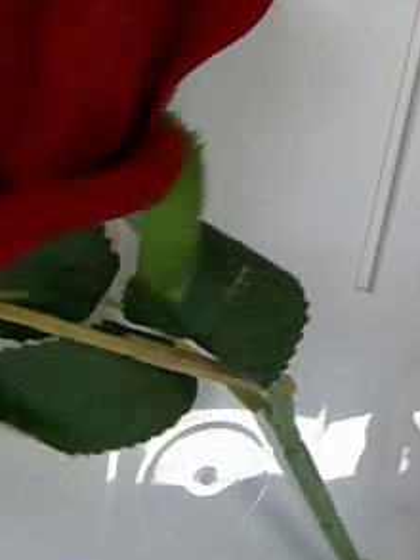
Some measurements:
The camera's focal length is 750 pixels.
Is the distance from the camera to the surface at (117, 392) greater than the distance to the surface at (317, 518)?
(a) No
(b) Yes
a
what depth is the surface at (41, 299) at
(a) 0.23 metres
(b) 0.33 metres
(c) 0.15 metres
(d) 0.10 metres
c
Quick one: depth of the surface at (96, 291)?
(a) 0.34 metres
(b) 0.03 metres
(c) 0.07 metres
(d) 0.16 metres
d
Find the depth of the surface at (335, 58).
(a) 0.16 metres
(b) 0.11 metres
a
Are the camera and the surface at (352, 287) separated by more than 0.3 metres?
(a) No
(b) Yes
a
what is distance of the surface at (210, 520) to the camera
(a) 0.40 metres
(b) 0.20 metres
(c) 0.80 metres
b
